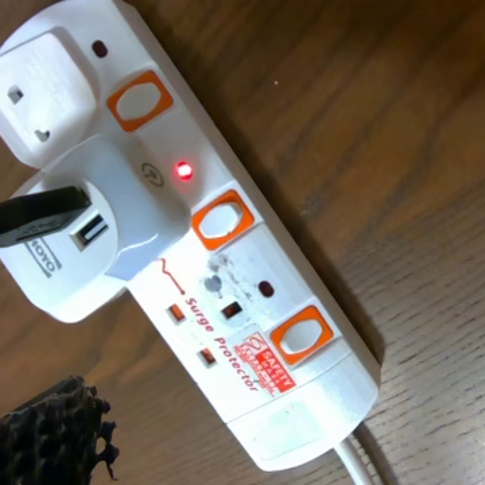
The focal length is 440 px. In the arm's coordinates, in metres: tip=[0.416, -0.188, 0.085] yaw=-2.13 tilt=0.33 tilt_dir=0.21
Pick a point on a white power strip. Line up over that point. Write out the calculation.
White power strip: at (179, 236)
Going straight down, the gripper lands at: (348, 283)
Offset right in the image ~ -0.054 m
Offset up in the image ~ 0.024 m
Image right, in the arm's axes = (cos(yaw), sin(yaw)) = (cos(-2.13), sin(-2.13)) = (-0.531, -0.848)
Image up, in the arm's axes = (-sin(yaw), cos(yaw)) = (0.848, -0.531)
Move = offset right * image right + offset up * image up = -0.054 * (-0.531, -0.848) + 0.024 * (0.848, -0.531) = (0.049, 0.033) m
Target = tip + move = (0.416, -0.188) + (0.049, 0.033) = (0.465, -0.155) m
Length of the move = sqrt(0.049**2 + 0.033**2) = 0.059 m
Lined up before the move (within 0.02 m)? 0.059 >= 0.02, so no
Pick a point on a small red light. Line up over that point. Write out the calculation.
Small red light: at (185, 170)
Going straight down, the gripper lands at: (348, 283)
Offset right in the image ~ -0.060 m
Offset up in the image ~ 0.046 m
Image right, in the arm's axes = (cos(yaw), sin(yaw)) = (cos(-2.13), sin(-2.13)) = (-0.531, -0.848)
Image up, in the arm's axes = (-sin(yaw), cos(yaw)) = (0.848, -0.531)
Move = offset right * image right + offset up * image up = -0.060 * (-0.531, -0.848) + 0.046 * (0.848, -0.531) = (0.071, 0.026) m
Target = tip + move = (0.416, -0.188) + (0.071, 0.026) = (0.487, -0.162) m
Length of the move = sqrt(0.071**2 + 0.026**2) = 0.076 m
Lined up before the move (within 0.02 m)? 0.076 >= 0.02, so no
